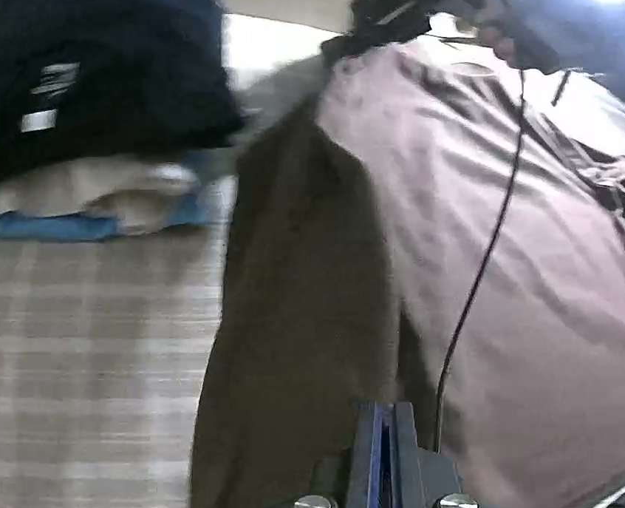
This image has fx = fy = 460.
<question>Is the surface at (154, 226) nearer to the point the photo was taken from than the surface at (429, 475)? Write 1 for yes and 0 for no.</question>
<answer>0</answer>
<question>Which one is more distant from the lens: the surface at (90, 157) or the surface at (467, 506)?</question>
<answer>surface at (90, 157)</answer>
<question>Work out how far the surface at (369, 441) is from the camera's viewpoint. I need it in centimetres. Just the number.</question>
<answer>9.2</answer>
